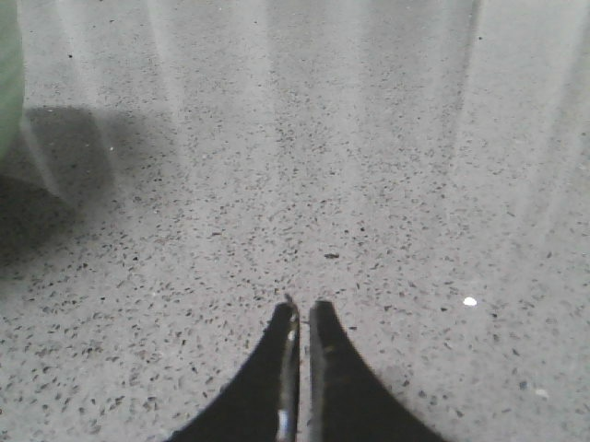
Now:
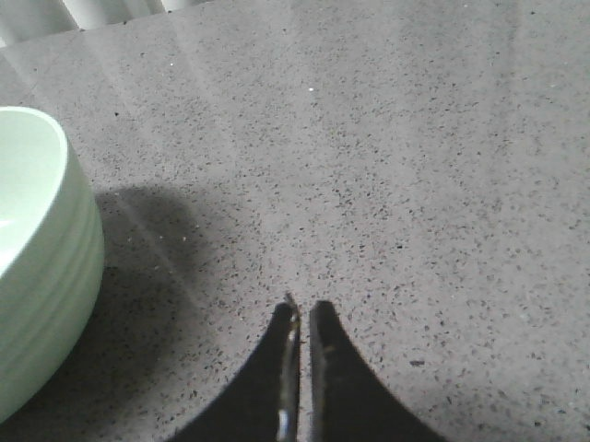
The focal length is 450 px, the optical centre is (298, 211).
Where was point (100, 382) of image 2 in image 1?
out of view
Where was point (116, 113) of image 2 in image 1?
[70, 56]
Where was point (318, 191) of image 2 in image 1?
[261, 128]
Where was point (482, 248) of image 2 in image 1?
[411, 180]
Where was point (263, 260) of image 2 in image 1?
[191, 171]
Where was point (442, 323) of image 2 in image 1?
[362, 229]
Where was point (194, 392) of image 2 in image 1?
[84, 264]
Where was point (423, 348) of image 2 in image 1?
[340, 246]
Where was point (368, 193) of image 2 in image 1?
[310, 134]
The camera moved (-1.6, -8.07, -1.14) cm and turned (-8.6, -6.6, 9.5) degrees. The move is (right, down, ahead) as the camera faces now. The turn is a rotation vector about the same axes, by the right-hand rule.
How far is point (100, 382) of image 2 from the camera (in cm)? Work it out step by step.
Match in image 1: out of view, so can't triangulate
Estimated depth ≈ 23.2 cm
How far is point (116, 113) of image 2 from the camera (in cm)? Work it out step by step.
Match in image 1: (70, 56)
Lens distortion: small
With the camera's turn undone = (70, 56) rotated by (8.6, 6.6, -9.5) degrees = (93, 24)
Parallax in y = 24 - 113 = -89 px
Pixels from centre = 24 - 211 = -187 px
Depth = (focal length × move down - pixels from centre × move ahead) / parallax = (450 × (-8.07) - (-187) × (-1.14)) / (-89) = (-3631.5 - 213.18) / (-89) = -3844.68 / (-89) = 43.2 cm
